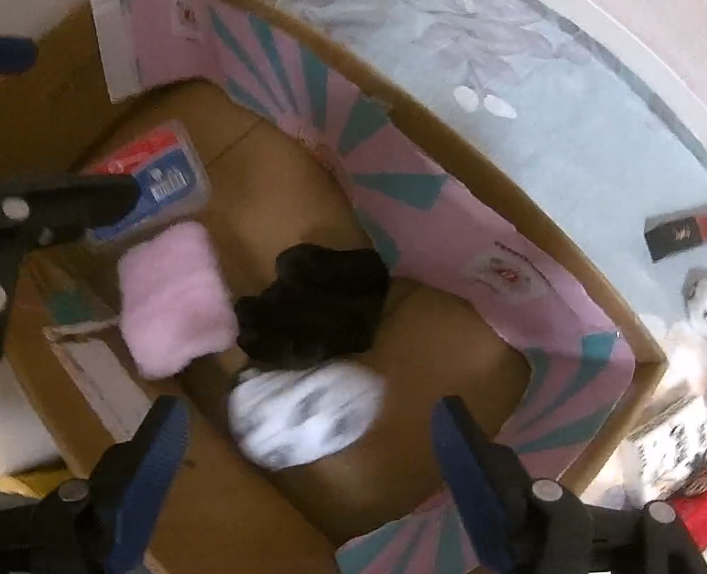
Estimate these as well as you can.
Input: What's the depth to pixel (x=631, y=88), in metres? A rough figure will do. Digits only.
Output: 0.25
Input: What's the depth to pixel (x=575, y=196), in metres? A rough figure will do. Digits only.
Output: 0.24
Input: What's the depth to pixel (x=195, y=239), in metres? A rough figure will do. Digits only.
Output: 0.20
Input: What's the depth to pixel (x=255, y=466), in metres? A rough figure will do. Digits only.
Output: 0.20
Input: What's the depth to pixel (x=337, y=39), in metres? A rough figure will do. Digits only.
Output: 0.25
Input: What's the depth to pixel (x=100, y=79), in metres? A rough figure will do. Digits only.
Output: 0.22
